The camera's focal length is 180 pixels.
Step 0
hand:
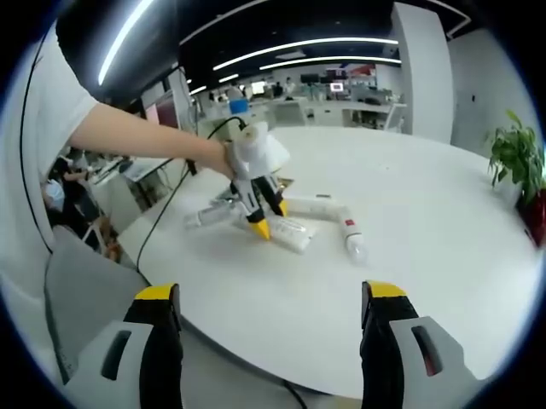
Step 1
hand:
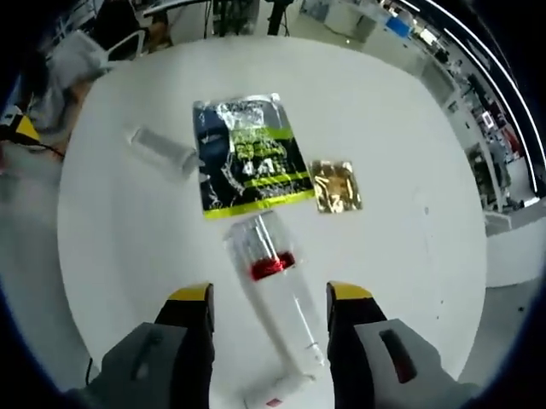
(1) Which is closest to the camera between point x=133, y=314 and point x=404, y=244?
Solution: Point x=133, y=314
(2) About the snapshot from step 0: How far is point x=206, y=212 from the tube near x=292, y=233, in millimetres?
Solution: Around 214 mm
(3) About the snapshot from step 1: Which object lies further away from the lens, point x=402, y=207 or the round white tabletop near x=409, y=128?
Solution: The round white tabletop near x=409, y=128
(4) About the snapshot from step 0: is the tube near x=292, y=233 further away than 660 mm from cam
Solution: No
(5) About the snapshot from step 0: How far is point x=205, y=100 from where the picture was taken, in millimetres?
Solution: Around 4357 mm
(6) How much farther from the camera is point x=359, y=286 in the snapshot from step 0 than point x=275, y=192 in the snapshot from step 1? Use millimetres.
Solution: 38 mm
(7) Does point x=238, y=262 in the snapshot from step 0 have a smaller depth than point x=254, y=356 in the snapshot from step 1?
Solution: No
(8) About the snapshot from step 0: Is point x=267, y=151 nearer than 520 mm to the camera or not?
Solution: Yes
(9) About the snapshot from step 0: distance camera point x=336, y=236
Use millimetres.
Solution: Around 321 mm
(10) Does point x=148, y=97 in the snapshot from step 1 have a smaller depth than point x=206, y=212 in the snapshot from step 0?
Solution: Yes
